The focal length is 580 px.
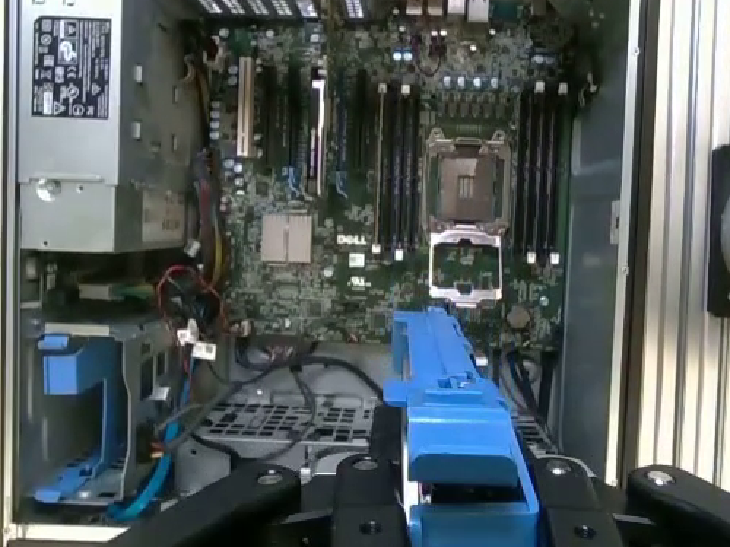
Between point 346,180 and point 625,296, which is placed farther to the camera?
point 346,180

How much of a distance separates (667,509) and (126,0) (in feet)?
1.34

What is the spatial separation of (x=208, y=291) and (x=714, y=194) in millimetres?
467

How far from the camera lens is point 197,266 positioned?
1.635 feet

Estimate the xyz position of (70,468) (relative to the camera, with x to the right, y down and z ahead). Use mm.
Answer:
(-219, 146, 445)

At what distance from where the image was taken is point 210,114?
0.51 metres

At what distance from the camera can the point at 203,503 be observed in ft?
0.34

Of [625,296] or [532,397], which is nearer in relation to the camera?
[625,296]

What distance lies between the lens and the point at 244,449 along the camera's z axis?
460 millimetres

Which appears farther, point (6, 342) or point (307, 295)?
point (307, 295)

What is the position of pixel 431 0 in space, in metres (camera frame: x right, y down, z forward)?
(0.057, -0.234, 0.483)

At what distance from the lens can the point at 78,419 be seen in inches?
18.42

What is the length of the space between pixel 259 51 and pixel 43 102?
19.8cm

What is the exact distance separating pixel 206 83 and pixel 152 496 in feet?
1.10

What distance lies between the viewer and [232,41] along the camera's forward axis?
513 mm

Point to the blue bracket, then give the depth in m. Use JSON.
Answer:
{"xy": [453, 433], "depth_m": 0.112}

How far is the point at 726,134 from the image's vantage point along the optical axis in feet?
1.70

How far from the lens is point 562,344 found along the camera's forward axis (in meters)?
0.52
